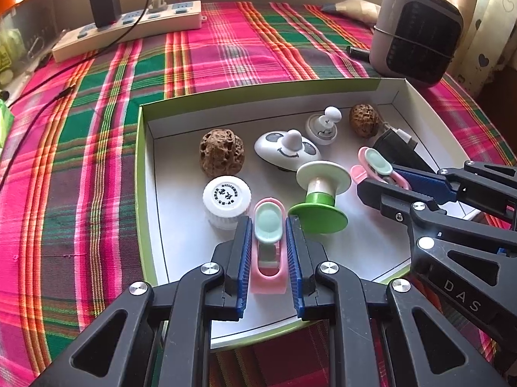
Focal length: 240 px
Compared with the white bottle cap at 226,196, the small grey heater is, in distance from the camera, farther.
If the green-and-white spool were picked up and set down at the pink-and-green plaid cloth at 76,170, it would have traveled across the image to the left.
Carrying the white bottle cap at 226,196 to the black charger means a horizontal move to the left in the frame.
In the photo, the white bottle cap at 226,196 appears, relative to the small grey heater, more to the left.
